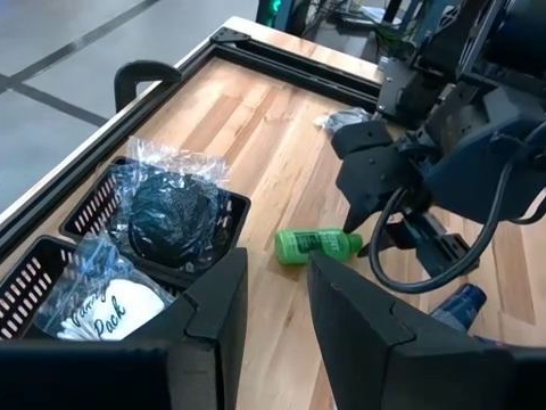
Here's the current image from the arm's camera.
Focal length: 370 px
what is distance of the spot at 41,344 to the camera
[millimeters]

roughly 33 millimeters

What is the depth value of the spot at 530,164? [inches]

roughly 9.1 inches

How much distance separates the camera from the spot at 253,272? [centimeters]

roughly 39.6 centimeters

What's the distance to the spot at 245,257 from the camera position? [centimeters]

roughly 9.9 centimeters

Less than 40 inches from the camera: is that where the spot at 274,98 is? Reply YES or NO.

YES

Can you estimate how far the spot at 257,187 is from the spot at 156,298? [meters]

roughly 0.224 meters

